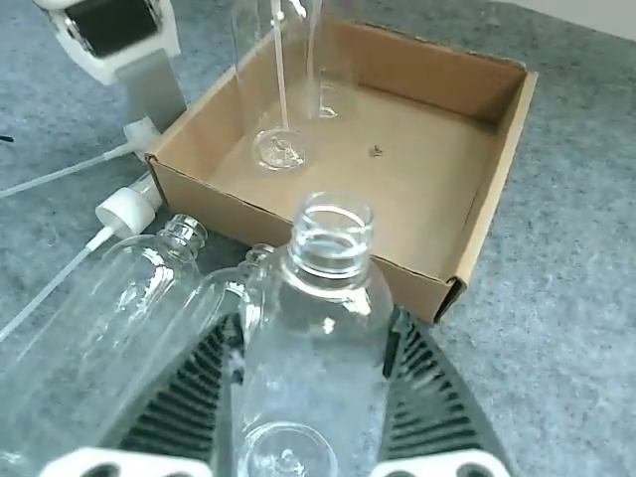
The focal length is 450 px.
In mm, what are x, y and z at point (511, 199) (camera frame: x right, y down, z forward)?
(103, -22, 253)

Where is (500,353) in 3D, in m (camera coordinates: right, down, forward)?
(0.076, 0.051, 0.200)

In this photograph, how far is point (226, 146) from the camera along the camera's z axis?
259 millimetres

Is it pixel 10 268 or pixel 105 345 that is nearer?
pixel 105 345

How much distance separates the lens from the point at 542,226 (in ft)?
0.80

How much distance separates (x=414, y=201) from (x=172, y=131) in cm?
13.1

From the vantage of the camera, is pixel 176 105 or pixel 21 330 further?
pixel 176 105

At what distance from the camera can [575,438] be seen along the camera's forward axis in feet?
0.59

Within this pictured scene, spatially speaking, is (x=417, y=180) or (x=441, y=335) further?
(x=417, y=180)

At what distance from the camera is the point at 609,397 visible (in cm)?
19.0

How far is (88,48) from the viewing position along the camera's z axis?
0.588 feet

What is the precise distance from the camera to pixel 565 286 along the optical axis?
0.22 metres

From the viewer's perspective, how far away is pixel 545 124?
291mm

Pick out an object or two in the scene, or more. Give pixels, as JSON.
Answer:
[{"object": "bottle", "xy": [320, 288]}]

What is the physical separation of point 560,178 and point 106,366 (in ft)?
0.84

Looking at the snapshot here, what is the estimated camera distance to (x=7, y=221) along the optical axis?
0.23m

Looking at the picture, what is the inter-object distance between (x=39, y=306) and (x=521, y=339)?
22.0 cm

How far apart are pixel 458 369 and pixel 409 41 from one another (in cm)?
19.3
